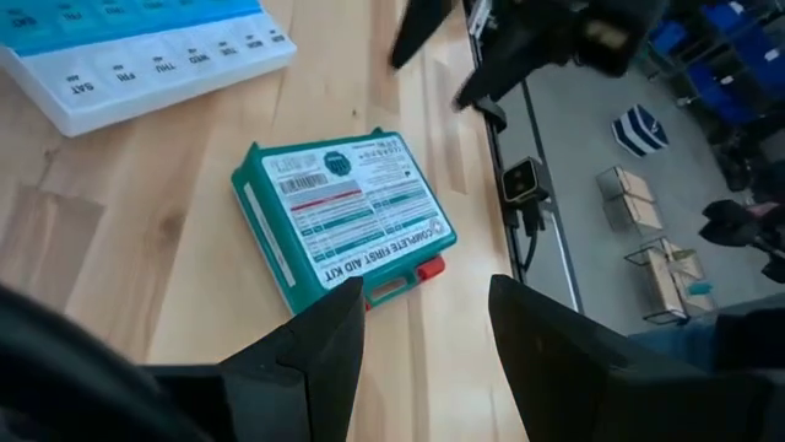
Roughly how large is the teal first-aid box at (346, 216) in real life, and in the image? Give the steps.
True size ≈ 12.9 cm
Edge pixels: (311, 143), (386, 300)
Size in the image = √((386 − 311)² + (300 − 143)²) = 174 px
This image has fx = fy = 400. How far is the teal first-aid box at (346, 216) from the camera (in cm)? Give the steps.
Depth = focal length × true size ÷ size in the image = 400 × 12.9 ÷ 174 = 29.7 cm
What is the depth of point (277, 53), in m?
0.336
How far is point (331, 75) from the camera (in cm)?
41.2
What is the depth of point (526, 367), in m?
0.084
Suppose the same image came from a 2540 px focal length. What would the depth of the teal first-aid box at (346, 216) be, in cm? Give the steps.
Depth = focal length × true size ÷ size in the image = 2540 × 12.9 ÷ 174 = 188.3 cm
